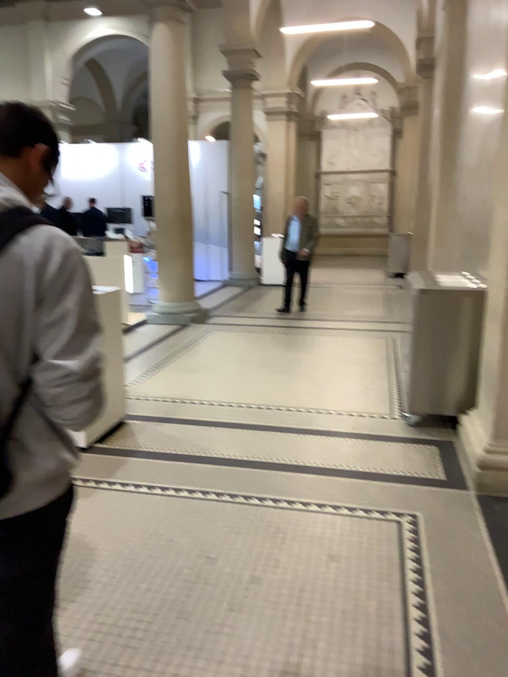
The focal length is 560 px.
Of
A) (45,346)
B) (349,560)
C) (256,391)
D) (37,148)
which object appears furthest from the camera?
(256,391)

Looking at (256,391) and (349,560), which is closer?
(349,560)

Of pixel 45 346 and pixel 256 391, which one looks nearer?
pixel 45 346

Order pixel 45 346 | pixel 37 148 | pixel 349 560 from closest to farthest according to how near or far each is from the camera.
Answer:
pixel 45 346, pixel 37 148, pixel 349 560

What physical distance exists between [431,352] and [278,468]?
1352mm

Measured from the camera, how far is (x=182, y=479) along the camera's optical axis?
330 centimetres

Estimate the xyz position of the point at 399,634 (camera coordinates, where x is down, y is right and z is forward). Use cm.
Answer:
(110, 53, 208)

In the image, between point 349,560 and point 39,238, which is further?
point 349,560

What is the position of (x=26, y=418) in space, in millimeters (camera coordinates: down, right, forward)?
(158, -445, 1098)

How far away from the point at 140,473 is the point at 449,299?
2.30 m

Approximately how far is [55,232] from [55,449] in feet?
1.44

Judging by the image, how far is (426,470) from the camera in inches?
134

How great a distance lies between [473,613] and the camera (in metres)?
2.18

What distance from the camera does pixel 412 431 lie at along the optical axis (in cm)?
403

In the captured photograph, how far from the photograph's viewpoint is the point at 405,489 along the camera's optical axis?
10.4 ft

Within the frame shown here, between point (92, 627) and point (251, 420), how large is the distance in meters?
2.26

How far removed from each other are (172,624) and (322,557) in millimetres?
741

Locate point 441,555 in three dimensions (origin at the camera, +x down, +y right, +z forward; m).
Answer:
(0.99, 0.84, 2.55)

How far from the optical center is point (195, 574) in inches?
95.3

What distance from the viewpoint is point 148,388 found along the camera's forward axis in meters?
4.94

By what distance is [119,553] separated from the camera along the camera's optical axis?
2.57m

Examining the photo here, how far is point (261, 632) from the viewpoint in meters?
2.09

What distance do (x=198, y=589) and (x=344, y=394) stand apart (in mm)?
2731
